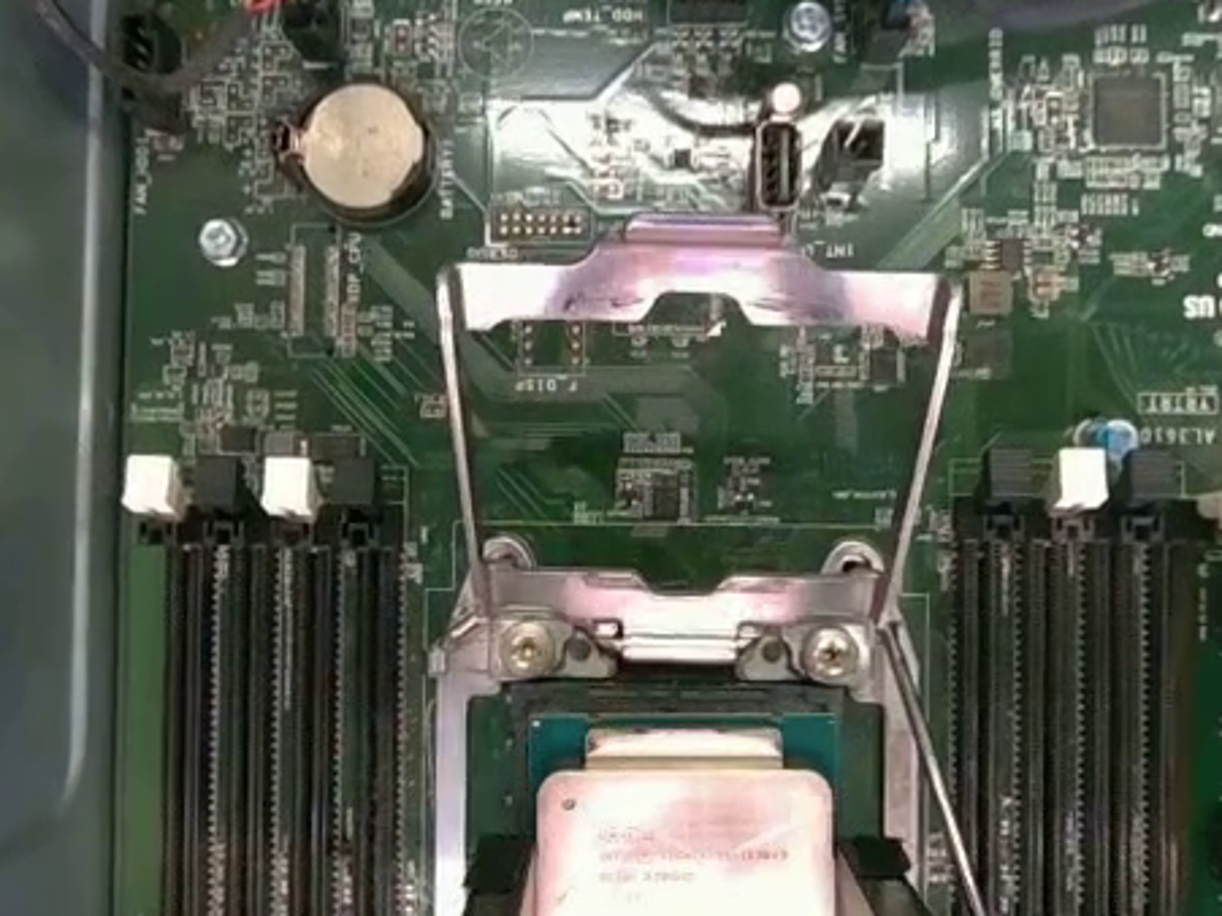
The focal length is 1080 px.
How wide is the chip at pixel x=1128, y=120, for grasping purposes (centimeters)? 1.2 cm
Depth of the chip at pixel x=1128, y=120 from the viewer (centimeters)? 17.2 cm
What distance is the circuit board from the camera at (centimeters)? 17.1 cm
